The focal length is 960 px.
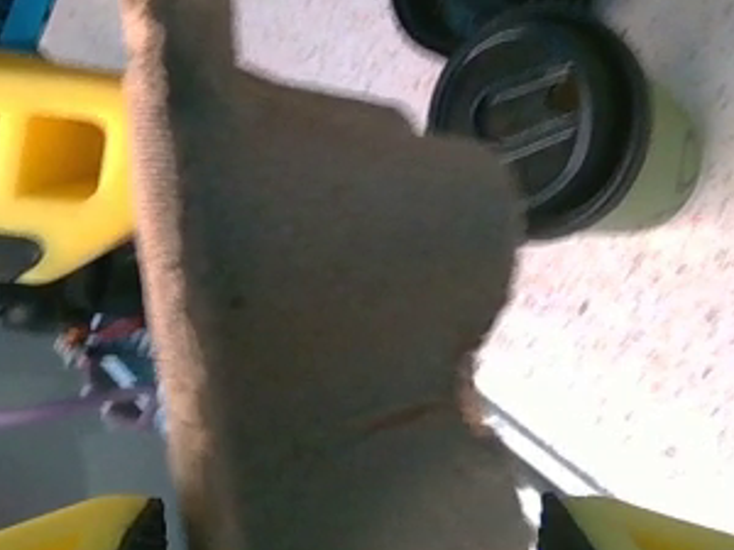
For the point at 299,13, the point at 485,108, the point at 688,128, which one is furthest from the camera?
the point at 299,13

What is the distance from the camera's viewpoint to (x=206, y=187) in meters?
0.094

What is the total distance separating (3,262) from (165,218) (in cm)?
3.7

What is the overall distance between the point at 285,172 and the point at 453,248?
24mm

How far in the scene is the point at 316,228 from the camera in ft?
0.337

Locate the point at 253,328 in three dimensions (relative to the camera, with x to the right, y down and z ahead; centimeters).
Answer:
(-1.2, 0.5, 9.9)

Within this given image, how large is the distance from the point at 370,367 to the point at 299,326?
0.043ft

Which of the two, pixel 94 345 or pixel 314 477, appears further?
pixel 94 345

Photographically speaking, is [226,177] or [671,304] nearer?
[226,177]

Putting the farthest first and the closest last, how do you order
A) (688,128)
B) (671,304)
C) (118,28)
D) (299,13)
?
(118,28)
(299,13)
(671,304)
(688,128)

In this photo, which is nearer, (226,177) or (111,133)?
(226,177)

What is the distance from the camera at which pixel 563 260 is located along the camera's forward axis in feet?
1.507

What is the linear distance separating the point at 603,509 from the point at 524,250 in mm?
391

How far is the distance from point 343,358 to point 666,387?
347mm

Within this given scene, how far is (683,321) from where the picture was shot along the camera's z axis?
424 mm

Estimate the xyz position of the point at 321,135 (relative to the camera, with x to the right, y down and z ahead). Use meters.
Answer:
(-0.005, -0.016, 0.106)

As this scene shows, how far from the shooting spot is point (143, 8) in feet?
0.302

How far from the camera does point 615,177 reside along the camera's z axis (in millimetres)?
331

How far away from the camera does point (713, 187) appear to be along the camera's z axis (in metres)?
0.418

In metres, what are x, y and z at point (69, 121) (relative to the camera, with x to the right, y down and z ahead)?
(-0.038, -0.019, 0.119)

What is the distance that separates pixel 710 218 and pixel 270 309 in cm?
35.7

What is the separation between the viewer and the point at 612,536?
0.269 ft

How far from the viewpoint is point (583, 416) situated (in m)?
0.450
